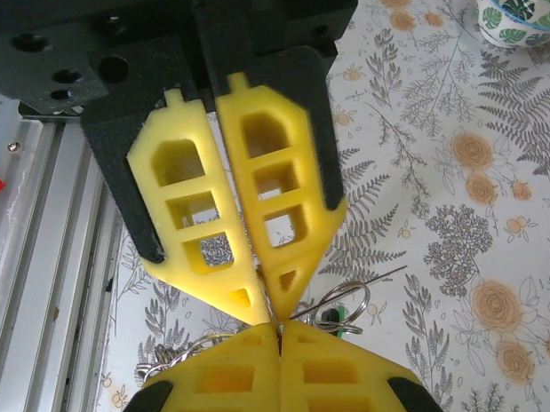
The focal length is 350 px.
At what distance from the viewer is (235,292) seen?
0.09 metres

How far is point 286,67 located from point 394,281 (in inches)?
9.65

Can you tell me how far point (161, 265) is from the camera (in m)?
0.08

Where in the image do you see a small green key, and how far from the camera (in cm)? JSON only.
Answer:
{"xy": [342, 312], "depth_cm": 26.9}

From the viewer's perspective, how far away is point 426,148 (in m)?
0.34

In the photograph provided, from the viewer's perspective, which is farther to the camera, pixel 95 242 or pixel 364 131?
pixel 364 131

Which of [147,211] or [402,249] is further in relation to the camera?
[402,249]

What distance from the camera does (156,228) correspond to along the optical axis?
0.268ft

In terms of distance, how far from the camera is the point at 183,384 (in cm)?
6.2

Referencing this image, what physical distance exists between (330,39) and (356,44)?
298 mm

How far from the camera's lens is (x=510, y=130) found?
0.35 metres

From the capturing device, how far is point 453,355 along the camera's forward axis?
0.873 feet

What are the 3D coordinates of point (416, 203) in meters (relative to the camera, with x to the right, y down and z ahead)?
(0.127, -0.002, 0.312)

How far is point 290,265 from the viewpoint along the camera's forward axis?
0.296ft

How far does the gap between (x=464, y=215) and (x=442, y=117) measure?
4.16 inches

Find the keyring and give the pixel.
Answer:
[177, 352]

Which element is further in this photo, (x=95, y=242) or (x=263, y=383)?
(x=95, y=242)

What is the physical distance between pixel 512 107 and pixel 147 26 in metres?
0.40

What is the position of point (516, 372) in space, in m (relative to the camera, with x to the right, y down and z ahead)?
(0.187, 0.129, 0.264)
